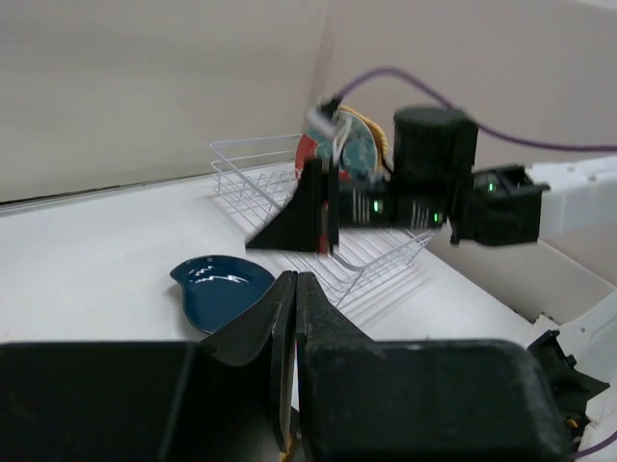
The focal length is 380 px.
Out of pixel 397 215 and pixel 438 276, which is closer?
pixel 397 215

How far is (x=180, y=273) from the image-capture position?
21.94 inches

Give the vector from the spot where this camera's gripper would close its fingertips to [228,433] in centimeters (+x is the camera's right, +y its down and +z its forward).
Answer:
(-0.6, 1.3, -9.4)

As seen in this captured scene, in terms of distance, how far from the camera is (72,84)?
0.601 metres

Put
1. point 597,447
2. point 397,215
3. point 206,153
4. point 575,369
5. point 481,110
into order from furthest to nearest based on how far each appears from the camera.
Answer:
point 206,153 > point 481,110 > point 597,447 > point 575,369 > point 397,215

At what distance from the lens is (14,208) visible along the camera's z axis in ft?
2.004

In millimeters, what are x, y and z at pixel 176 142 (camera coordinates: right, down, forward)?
(-286, -199, 799)

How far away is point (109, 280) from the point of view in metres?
0.548

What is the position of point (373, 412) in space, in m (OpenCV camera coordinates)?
(0.005, 0.014, 0.030)

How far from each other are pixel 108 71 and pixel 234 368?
733 millimetres

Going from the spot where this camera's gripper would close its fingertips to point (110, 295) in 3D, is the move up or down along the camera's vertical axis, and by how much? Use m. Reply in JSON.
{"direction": "down", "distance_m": 0.068}

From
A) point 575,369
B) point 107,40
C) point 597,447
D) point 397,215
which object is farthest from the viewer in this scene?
point 107,40

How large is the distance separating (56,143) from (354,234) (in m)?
0.583

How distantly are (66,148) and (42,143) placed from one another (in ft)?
0.115

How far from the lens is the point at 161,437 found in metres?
0.033

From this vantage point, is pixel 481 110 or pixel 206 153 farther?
pixel 206 153

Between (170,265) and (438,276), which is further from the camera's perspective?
(438,276)

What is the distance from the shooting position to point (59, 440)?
29mm

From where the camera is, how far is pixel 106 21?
1.927 feet

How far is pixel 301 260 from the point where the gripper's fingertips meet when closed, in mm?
559

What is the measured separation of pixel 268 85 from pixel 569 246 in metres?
0.730

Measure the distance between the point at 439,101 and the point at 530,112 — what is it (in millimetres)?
184

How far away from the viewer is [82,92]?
2.024 ft

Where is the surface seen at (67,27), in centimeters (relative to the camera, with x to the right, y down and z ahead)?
(-36.3, -31.2, 55.6)

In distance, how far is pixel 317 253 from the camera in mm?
381

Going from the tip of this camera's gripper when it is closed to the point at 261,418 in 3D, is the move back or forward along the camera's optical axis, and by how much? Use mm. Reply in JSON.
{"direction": "back", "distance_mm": 83}

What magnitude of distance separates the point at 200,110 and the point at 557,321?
865mm
